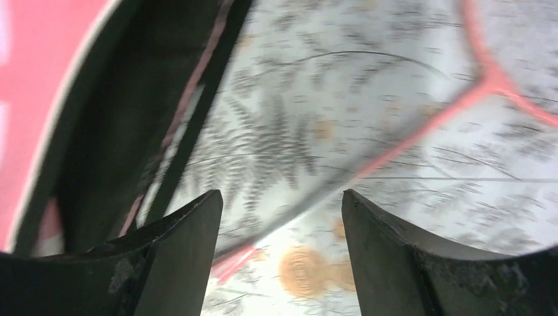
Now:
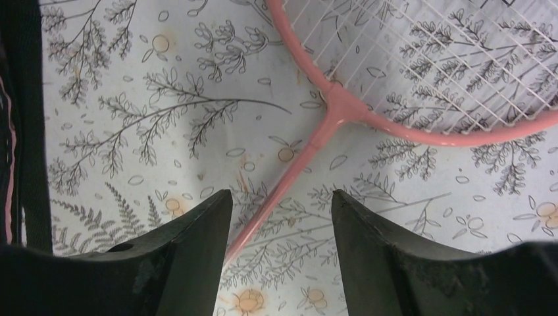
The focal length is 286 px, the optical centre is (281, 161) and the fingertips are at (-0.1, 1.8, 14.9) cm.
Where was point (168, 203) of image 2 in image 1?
[317, 124]
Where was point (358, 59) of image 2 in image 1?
[519, 51]
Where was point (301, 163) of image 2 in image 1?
[441, 119]
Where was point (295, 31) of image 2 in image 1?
[476, 19]
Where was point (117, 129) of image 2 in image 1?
[302, 56]
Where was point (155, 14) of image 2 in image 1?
out of view
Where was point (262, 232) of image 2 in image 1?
[383, 168]
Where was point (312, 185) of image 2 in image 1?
[442, 141]
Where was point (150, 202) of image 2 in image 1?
[303, 119]
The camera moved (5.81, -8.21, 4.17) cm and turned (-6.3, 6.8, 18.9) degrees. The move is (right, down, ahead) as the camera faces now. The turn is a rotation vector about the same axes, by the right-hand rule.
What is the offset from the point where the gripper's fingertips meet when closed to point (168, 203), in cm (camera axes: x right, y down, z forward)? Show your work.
Same point in image 1: (317, 124)
Lens distortion: small
Without the rotation = (317, 124) rotated by (6.3, -6.8, -18.9) degrees = (265, 88)
Disparity in y = 88 - 203 = -115 px
Pixels from centre = 88 - 161 = -73 px
Depth = (focal length * move down - pixels from centre * move ahead) / disparity = (286 * (-8.21) - (-73) * 4.17) / (-115) = (-2348.06 - (-304.41)) / (-115) = -2043.65 / (-115) = 17.8 cm
Right of the camera = (x - centre x) * depth / focal length = (168 - 281) * 17.8 / 286 = -7.0 cm
Down from the camera = (y - centre y) * depth / focal length = (203 - 161) * 17.8 / 286 = 2.6 cm
From the fingertips = (right, down, depth) - fingertips = (-7.0, 2.6, 17.8) - (-0.1, 1.8, 14.9) = (-6.9, 0.8, 2.9) cm
Would the fingertips close on that exact spot? no
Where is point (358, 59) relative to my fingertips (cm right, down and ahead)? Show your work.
Same point in image 1: (519, 51)
Lens distortion: small
Without the rotation = (519, 51) rotated by (6.3, -6.8, -18.9) degrees = (429, -42)
Disparity in y = -42 - 59 = -101 px
Pixels from centre = -42 - 161 = -203 px
Depth = (focal length * move down - pixels from centre * move ahead) / disparity = (286 * (-8.21) - (-203) * 4.17) / (-101) = (-2348.06 - (-846.51)) / (-101) = -1501.55 / (-101) = 14.9 cm
Right of the camera = (x - centre x) * depth / focal length = (358 - 281) * 14.9 / 286 = 4.0 cm
Down from the camera = (y - centre y) * depth / focal length = (59 - 161) * 14.9 / 286 = -5.3 cm
From the fingertips = (right, down, depth) - fingertips = (4.0, -5.3, 14.9) - (-0.1, 1.8, 14.9) = (4.1, -7.1, 0.0) cm
Would the fingertips close on that exact spot? no
